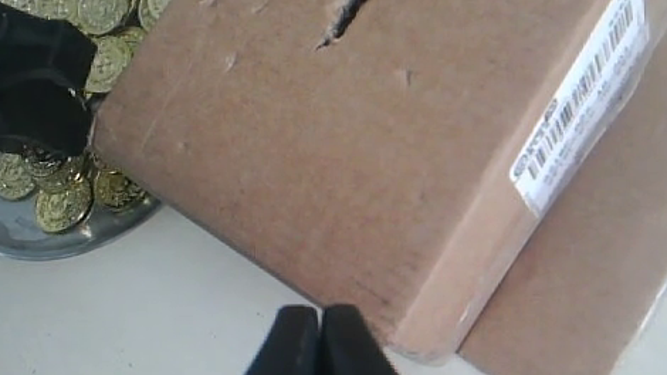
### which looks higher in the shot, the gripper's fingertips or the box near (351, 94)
the box near (351, 94)

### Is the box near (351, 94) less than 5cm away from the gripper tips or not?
no

